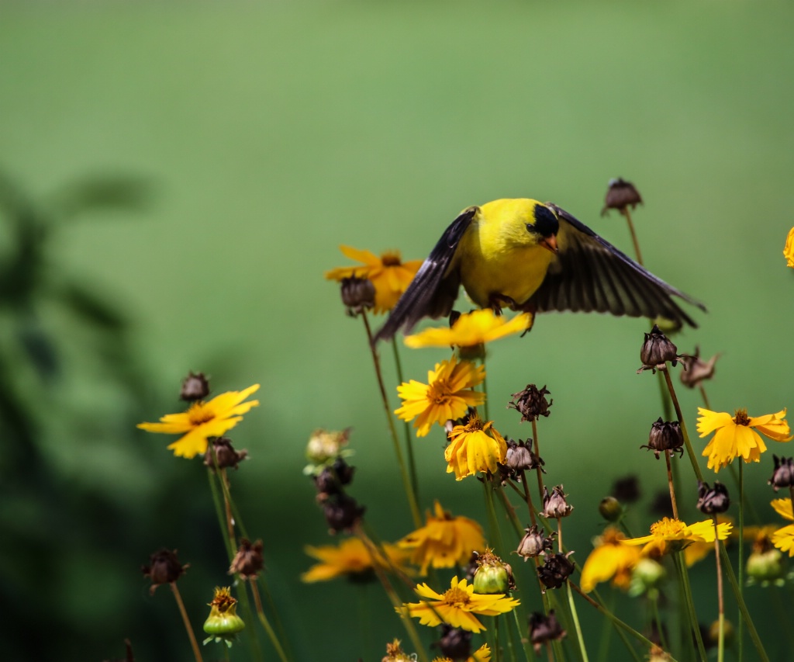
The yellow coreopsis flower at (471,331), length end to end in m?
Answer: 0.055
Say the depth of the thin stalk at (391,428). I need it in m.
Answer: 0.705
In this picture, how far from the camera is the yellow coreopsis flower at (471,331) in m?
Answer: 0.594
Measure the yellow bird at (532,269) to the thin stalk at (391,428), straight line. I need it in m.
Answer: 0.147
